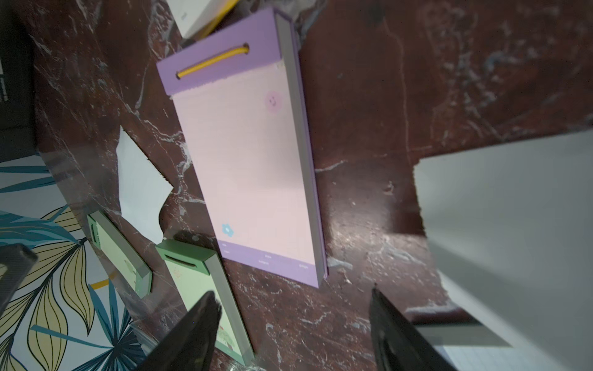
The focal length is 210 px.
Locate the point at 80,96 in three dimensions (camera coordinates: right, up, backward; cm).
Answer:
(-25.5, 9.7, -25.1)

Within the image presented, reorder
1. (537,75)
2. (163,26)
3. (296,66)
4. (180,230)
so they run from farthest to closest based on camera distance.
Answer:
1. (180,230)
2. (163,26)
3. (296,66)
4. (537,75)

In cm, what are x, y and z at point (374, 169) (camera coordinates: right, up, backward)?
(4.2, 0.6, -10.6)

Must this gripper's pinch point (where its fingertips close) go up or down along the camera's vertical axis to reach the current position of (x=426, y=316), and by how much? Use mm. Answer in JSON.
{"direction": "down", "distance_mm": 21}

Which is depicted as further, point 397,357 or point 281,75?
point 281,75

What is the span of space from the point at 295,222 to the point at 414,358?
7.9 centimetres

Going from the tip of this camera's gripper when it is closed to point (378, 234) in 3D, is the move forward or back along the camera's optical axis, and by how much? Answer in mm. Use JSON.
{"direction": "forward", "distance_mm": 23}

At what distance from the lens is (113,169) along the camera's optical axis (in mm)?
279

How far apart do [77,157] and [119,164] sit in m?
0.164

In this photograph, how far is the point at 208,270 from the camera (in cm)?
20.3

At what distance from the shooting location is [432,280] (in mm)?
111

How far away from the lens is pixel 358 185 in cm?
11.4

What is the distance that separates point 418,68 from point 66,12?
0.314 m

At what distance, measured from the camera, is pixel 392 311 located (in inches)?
3.09

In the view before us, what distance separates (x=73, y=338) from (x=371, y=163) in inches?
32.17

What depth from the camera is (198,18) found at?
115 mm

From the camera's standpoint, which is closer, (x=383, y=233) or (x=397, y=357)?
(x=397, y=357)

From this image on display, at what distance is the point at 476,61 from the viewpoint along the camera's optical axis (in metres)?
0.075

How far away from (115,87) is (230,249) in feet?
0.612

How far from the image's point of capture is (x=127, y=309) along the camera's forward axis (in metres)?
0.620

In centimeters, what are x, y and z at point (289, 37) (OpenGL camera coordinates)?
(-0.1, 6.3, -9.8)

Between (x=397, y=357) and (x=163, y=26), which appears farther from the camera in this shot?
(x=163, y=26)

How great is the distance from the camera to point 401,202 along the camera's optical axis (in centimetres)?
10.5

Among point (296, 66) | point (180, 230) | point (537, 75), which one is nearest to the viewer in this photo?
point (537, 75)

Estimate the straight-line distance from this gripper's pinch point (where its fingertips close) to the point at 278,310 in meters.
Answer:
0.119

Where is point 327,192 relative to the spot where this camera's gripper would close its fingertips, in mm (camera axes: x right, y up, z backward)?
(21, 45, -31)

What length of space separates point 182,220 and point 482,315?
0.247 meters
